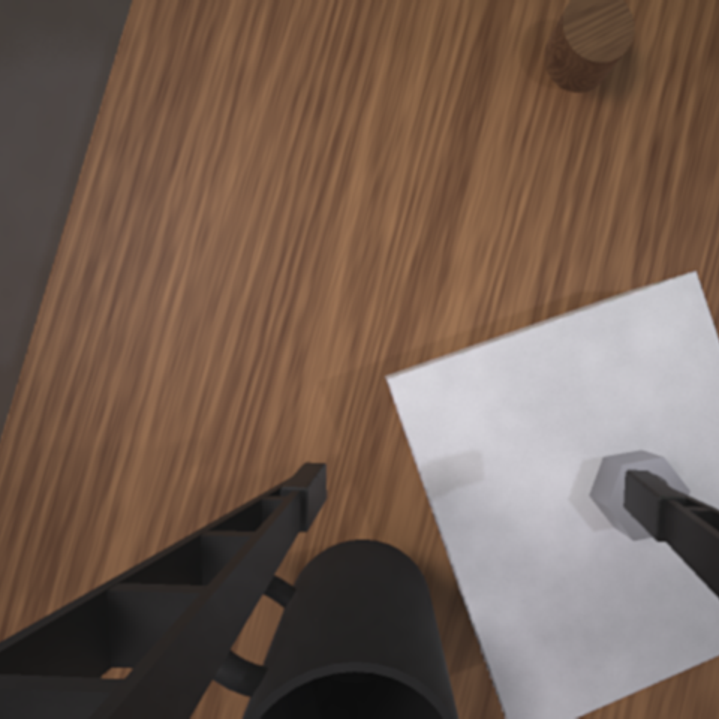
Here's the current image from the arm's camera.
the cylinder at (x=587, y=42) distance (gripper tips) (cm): 24
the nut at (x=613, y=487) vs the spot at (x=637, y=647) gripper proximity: nut at (x=613, y=487)
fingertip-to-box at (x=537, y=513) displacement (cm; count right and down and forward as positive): 3, 3, 6
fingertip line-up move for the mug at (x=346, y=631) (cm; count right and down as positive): -4, 6
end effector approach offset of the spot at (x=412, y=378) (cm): 6
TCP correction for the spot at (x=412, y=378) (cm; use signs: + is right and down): -2, -3
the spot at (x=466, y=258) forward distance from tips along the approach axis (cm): 13
